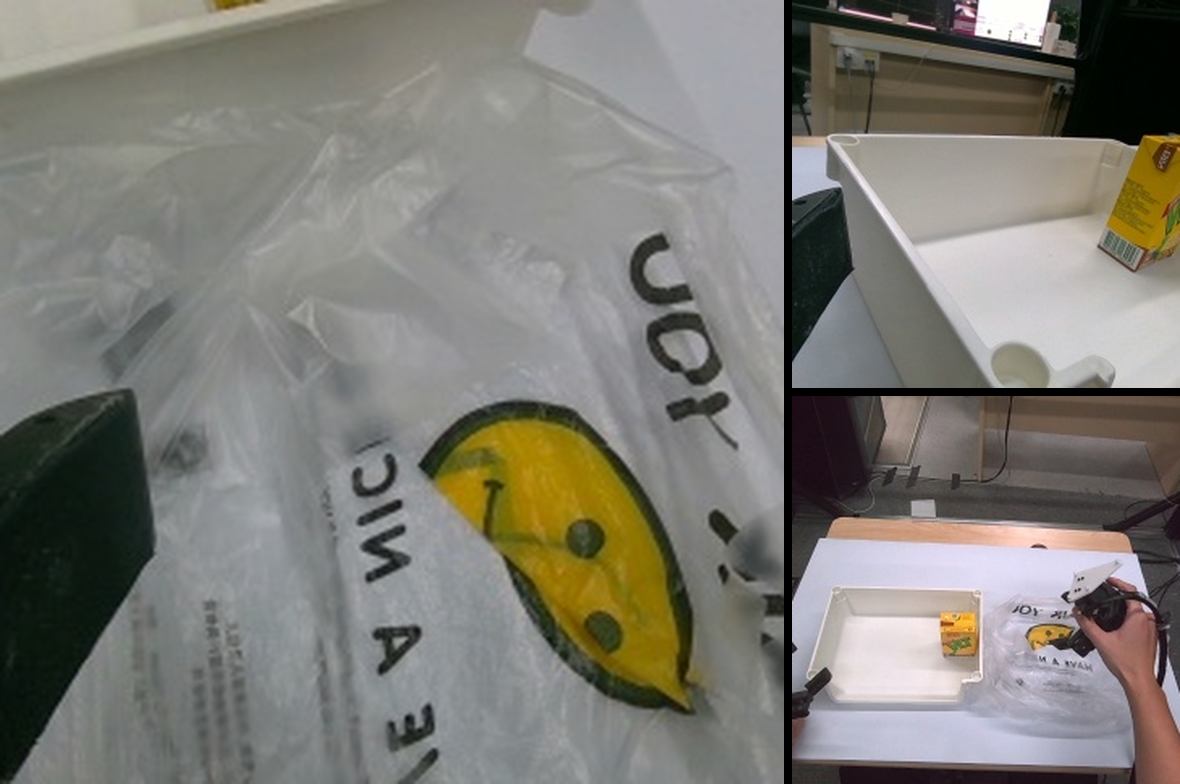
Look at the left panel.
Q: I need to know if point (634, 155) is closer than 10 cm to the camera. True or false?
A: False.
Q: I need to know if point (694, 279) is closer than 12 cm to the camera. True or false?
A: False.
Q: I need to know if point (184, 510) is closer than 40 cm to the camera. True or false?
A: True.
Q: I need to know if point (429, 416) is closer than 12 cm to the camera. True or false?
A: False.
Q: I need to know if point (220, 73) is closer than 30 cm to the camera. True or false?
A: True.
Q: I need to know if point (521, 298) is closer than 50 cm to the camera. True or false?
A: True.
